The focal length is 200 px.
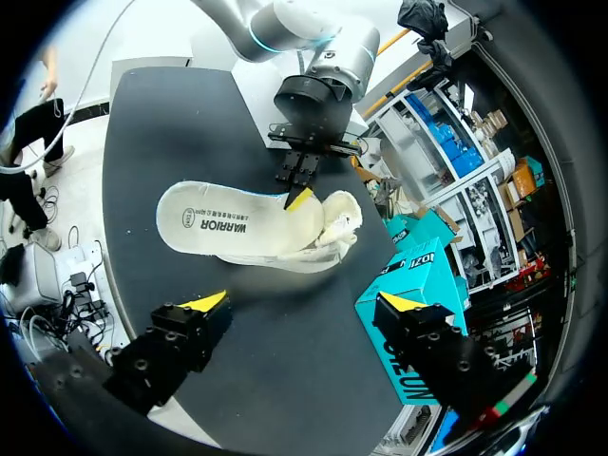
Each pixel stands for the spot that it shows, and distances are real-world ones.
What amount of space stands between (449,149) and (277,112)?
2.047m

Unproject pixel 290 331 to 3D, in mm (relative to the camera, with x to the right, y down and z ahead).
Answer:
(-24, 168, 288)

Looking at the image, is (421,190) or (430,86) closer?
(430,86)

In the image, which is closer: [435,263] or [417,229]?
[435,263]

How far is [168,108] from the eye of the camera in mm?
302

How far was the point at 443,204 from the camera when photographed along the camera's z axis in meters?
1.790

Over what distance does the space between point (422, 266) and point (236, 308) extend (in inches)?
14.32

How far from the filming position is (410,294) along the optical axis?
301 millimetres

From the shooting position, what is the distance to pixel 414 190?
2031mm

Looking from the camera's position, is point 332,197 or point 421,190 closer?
point 332,197

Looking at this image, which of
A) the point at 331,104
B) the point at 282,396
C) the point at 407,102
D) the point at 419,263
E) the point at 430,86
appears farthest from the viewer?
the point at 407,102

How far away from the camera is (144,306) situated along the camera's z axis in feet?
0.580

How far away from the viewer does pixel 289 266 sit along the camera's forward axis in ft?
1.056

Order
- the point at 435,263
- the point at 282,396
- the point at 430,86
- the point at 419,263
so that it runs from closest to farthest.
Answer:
the point at 282,396, the point at 419,263, the point at 435,263, the point at 430,86

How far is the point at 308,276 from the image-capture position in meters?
0.356

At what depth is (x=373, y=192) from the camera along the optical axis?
1823 millimetres

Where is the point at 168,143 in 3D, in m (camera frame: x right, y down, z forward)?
(-0.250, -0.150, 0.280)

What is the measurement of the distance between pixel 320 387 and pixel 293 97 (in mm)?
428

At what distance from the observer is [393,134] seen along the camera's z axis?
6.310 ft

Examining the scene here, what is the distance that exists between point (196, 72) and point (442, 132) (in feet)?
7.229

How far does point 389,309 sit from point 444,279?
1.837 ft

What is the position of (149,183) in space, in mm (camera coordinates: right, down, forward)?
(-244, -66, 238)

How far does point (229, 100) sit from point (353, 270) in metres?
0.532
